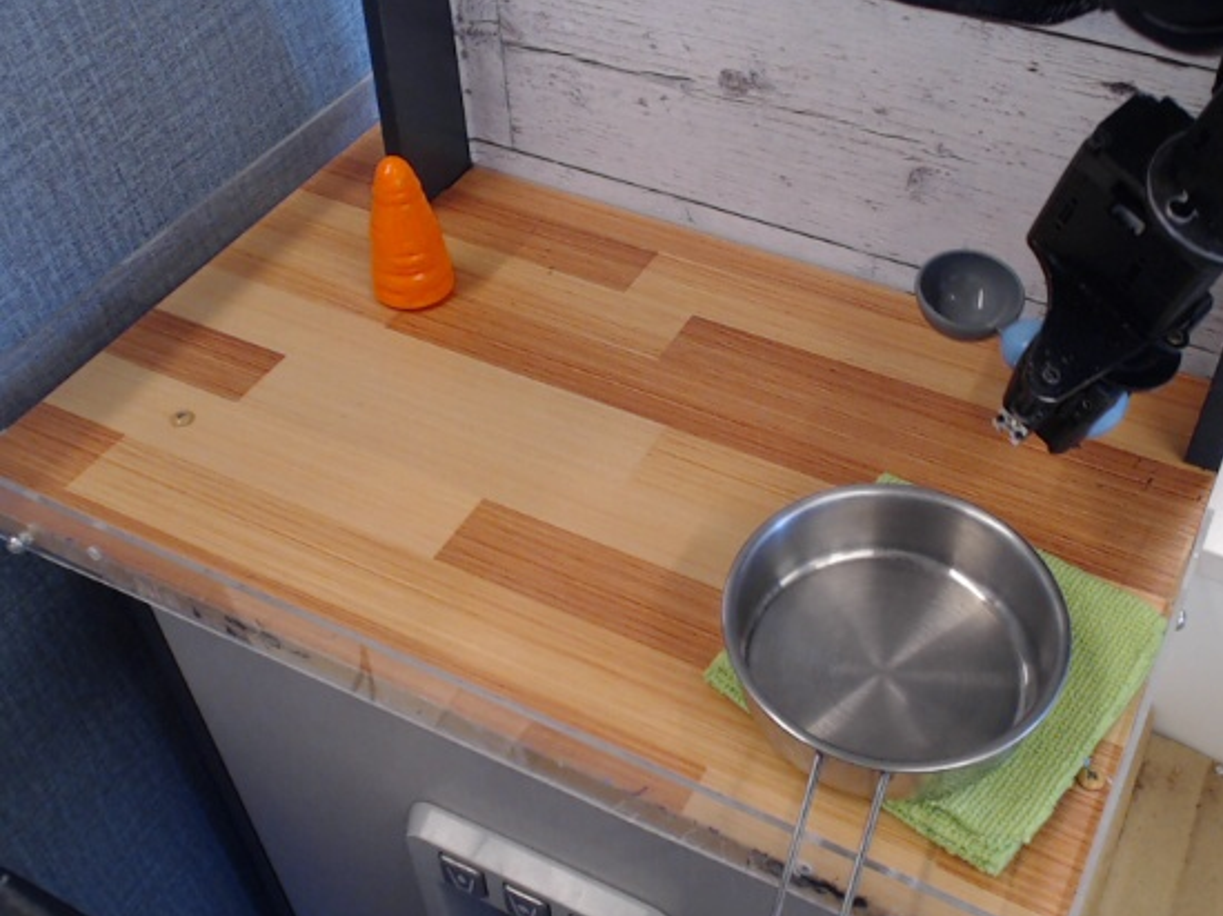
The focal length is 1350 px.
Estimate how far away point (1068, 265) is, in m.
0.38
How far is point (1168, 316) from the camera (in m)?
0.36
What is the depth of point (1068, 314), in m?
0.37
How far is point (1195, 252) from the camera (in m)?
0.34
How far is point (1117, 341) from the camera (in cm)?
37.2
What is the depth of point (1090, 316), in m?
0.37
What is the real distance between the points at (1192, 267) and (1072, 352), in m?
0.04
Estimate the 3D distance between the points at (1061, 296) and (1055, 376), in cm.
2.6
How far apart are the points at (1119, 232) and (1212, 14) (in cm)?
13.2
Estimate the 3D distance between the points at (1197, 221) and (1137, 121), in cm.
3.3
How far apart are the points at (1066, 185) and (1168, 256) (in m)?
0.03
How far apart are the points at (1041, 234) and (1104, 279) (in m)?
0.02
